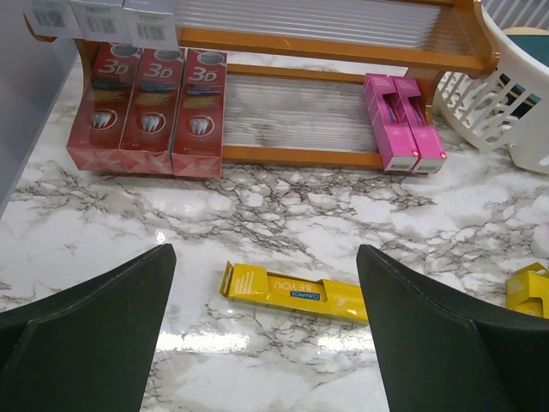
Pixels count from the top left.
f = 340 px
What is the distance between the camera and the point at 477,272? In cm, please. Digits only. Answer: 42.7
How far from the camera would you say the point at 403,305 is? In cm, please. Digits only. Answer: 9.3
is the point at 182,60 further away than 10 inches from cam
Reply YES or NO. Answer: YES
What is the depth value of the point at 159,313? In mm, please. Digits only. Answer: 132
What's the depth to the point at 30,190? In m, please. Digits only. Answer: 0.405
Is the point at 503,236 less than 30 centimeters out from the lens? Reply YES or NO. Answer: NO
